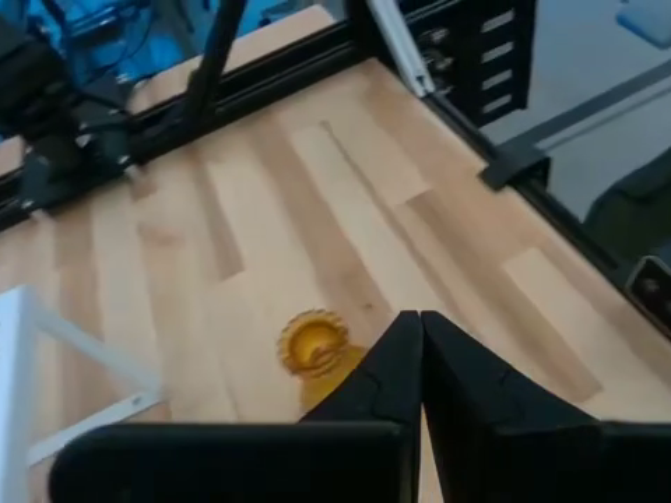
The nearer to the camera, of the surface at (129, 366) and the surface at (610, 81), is the surface at (129, 366).
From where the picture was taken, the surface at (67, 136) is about 51.9cm away.
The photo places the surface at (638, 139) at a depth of 147.8cm.
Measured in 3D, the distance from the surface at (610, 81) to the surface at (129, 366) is 197.6cm.
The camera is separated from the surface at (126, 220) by 51.2cm.
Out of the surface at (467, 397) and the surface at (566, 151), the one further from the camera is the surface at (566, 151).
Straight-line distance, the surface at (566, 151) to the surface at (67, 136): 151.7cm.
